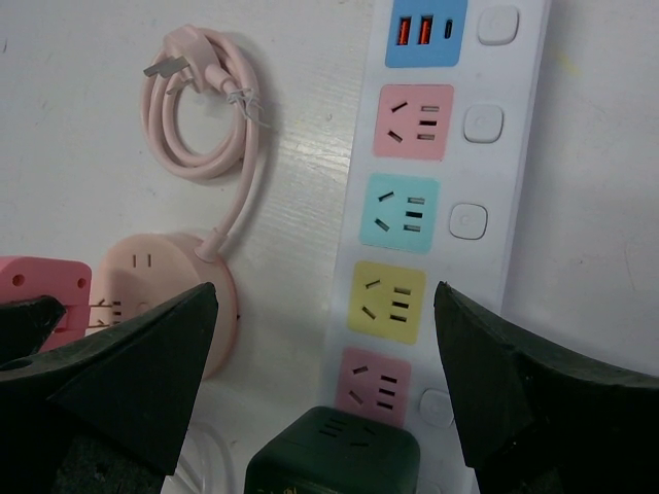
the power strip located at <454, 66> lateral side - right
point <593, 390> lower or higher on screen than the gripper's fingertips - lower
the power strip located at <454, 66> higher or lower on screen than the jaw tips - higher
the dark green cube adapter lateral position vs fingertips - right 4 mm
